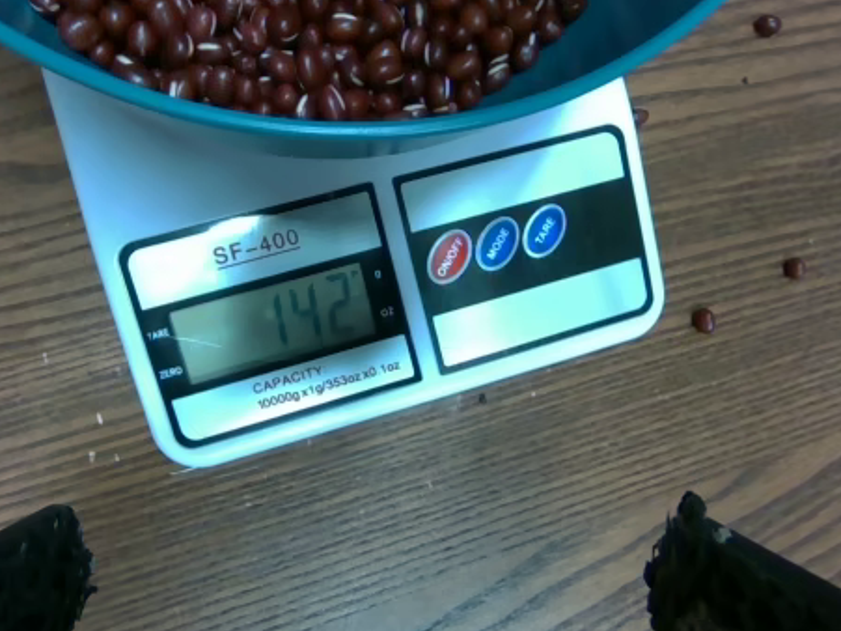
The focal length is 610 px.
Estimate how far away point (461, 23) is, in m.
0.131
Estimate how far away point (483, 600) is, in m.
0.187
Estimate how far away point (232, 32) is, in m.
0.124
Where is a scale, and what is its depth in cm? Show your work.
Pixel: (334, 288)
Opposite edges: (102, 277), (633, 126)
Span in pixels = √((633 - 102)² + (277 - 126)²) = 552 px
Actual span ≈ 15.1 cm
Distance = focal length × actual span / span in pixels = 610 × 15.1 / 552 = 16.7 cm
